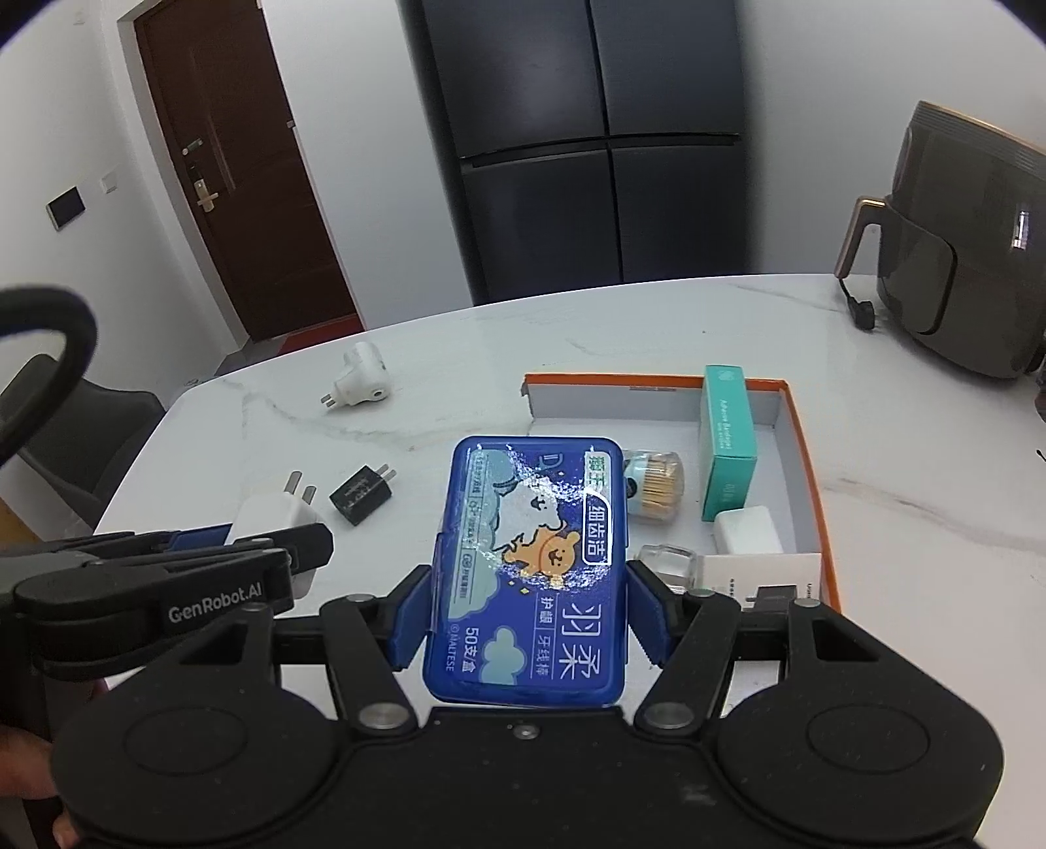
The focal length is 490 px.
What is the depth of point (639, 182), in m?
1.173
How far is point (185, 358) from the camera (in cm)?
190.6
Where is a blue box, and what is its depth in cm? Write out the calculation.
Pixel: (528, 567)
Opposite edges: (433, 566), (623, 574)
Apparent span = √((623 - 433)² + (574 - 566)²) = 190 px
True span ≈ 5.2 cm
Distance = focal length × true span / apparent span = 490 × 5.2 / 190 = 13.4 cm
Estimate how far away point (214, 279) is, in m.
2.041
